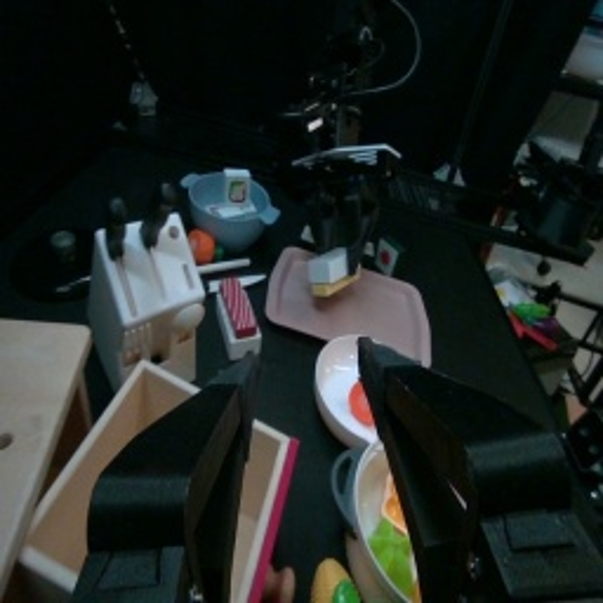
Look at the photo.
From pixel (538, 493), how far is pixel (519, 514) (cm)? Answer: 0.5 cm.
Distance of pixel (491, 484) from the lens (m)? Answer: 0.071 m.
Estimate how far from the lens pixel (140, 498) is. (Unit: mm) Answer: 70 mm.
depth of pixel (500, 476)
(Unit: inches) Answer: 2.8 in.
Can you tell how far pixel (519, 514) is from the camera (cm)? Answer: 7.1 cm.
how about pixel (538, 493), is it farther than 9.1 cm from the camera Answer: No.
